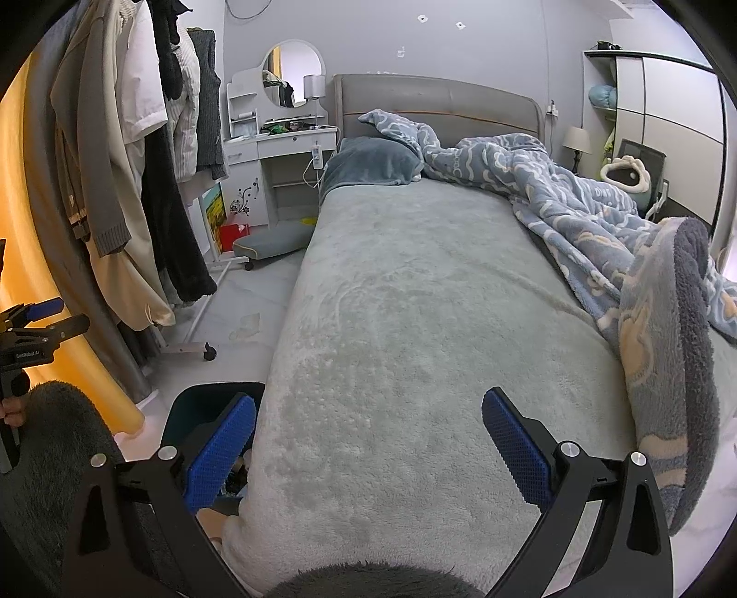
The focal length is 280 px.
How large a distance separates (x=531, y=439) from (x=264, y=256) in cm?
144.7

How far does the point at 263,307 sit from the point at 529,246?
98.1 cm

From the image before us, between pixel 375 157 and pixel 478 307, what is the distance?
3.033 ft

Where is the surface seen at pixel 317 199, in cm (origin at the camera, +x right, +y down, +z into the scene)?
(-35.7, -77.9, 187.4)

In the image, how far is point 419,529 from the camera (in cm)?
15.4

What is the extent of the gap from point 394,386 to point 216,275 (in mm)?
1336

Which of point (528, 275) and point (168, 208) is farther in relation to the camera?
point (168, 208)

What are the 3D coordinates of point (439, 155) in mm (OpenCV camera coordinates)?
(301, -645, 1030)

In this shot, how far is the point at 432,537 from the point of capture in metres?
0.147

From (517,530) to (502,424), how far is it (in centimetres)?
14.8

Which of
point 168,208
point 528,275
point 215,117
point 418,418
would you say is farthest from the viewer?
point 215,117

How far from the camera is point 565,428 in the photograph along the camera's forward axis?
20.4 cm

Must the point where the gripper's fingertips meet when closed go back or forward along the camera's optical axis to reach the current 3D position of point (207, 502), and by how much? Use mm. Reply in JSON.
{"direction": "back", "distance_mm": 70}

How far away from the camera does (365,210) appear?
72.0 centimetres

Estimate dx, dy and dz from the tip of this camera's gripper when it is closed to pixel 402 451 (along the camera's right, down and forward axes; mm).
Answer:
(28, 79, 80)

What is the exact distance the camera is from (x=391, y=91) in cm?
140.3

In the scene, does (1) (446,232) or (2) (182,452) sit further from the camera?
(1) (446,232)

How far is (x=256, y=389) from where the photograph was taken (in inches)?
18.15

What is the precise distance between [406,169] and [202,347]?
102.5 cm

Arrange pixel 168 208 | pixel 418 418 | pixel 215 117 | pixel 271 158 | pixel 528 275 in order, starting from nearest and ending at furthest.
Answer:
pixel 418 418 < pixel 528 275 < pixel 168 208 < pixel 215 117 < pixel 271 158

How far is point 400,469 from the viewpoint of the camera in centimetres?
19.5

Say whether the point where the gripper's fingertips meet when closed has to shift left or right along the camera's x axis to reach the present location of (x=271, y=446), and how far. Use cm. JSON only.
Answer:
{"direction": "left", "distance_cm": 8.9}

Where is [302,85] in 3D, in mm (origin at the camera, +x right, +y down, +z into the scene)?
(-434, -1502, 1420)

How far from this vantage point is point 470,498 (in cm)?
16.8

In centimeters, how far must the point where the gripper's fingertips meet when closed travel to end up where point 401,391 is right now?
14.3

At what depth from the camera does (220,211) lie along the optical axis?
1.534m

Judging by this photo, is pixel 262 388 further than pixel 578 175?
No
